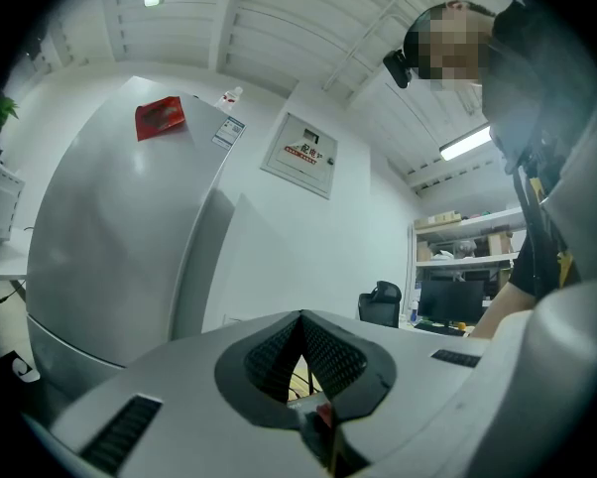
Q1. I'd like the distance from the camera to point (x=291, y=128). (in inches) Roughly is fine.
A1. That's 35 inches.

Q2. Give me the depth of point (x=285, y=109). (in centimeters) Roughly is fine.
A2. Around 91 centimeters.

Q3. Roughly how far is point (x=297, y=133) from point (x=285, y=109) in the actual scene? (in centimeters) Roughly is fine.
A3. Roughly 25 centimeters.

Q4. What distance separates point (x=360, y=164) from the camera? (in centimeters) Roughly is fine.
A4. The depth is 115 centimeters.

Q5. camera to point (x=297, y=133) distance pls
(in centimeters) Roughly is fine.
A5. 91 centimeters or so.

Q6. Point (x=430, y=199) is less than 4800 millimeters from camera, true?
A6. yep

